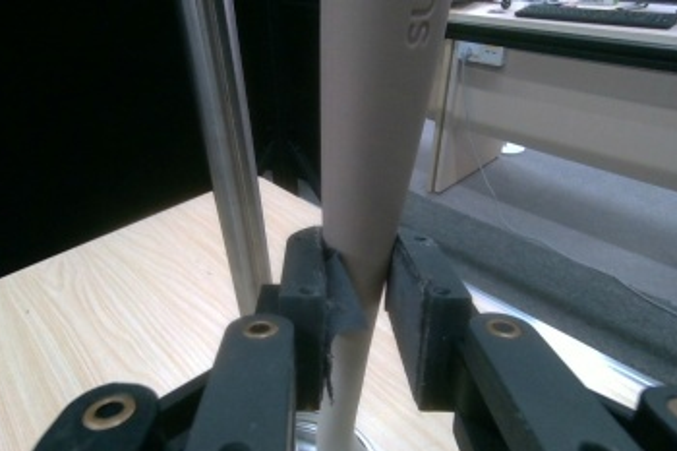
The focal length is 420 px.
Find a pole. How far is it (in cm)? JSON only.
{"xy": [225, 146], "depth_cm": 14.5}
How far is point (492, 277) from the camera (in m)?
1.53
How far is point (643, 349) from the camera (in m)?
1.26
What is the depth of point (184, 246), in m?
0.59
